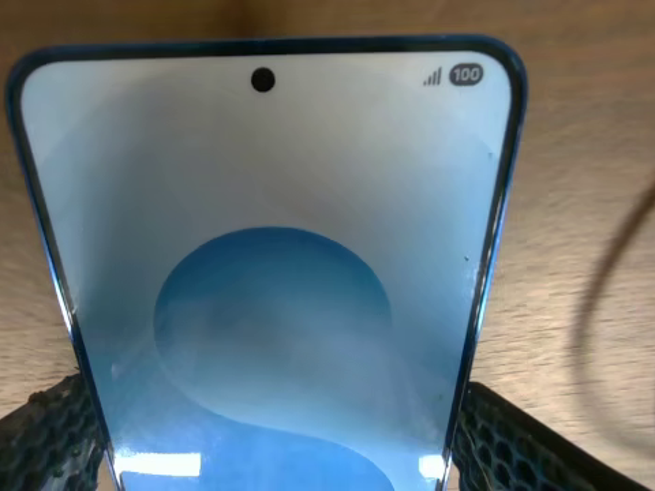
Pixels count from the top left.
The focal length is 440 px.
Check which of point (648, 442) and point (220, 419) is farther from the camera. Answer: point (648, 442)
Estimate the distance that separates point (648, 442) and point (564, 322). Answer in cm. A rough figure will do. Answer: 7 cm
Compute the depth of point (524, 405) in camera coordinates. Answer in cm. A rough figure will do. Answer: 16 cm
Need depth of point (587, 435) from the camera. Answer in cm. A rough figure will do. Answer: 17 cm
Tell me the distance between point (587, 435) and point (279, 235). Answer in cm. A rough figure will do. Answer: 16 cm
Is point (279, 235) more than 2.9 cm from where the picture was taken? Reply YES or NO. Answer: YES
